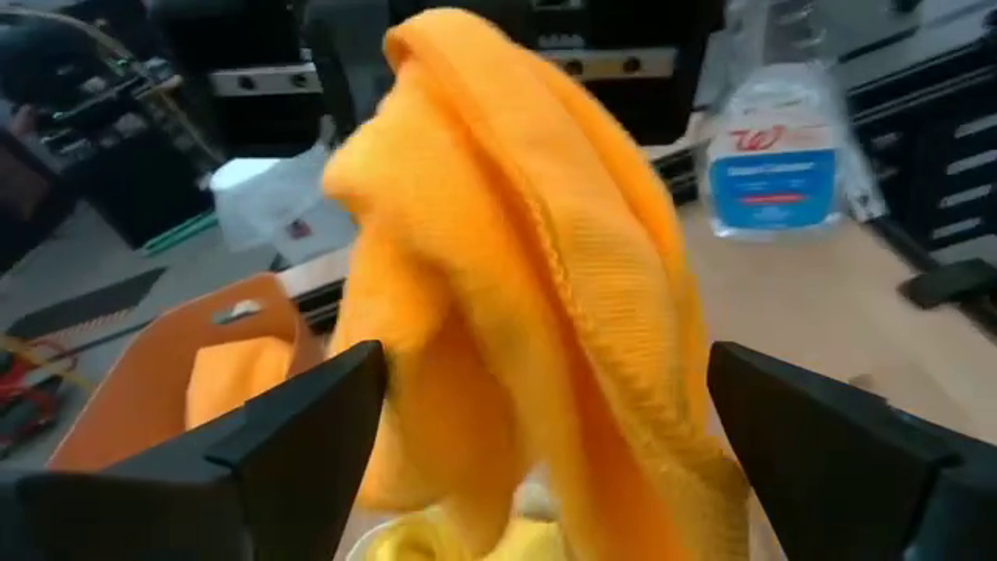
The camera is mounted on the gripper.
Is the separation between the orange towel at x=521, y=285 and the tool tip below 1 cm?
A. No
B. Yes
A. No
